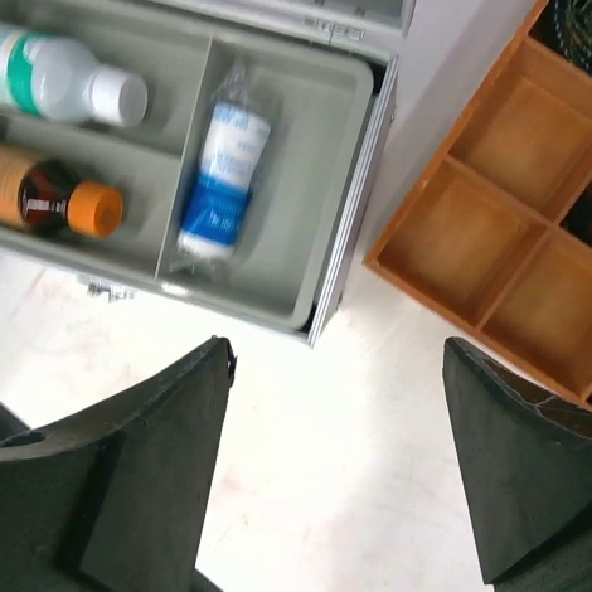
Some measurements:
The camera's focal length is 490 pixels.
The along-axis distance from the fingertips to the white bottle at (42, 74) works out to 16 centimetres.
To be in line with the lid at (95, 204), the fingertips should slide 13 centimetres to the left.
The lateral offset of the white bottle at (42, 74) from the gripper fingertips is 15 centimetres to the left.
